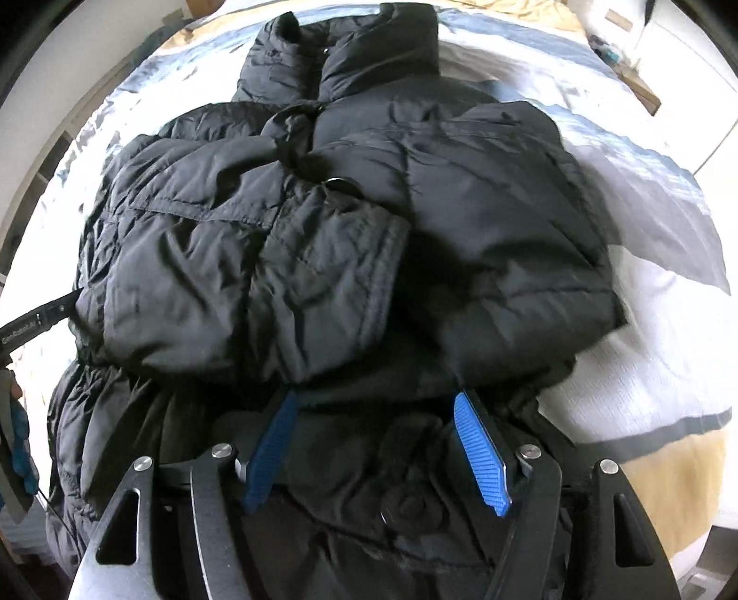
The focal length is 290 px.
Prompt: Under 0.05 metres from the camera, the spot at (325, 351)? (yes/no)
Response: No.

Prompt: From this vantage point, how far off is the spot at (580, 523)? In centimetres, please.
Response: Roughly 4.3 centimetres.

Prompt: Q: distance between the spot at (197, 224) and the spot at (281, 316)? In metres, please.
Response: Roughly 0.073 metres.

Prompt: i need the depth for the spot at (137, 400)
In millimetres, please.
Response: Roughly 146 millimetres.

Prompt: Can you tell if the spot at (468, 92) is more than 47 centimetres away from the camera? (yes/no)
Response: No.

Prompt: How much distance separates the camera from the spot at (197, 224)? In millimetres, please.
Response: Roughly 128 millimetres.

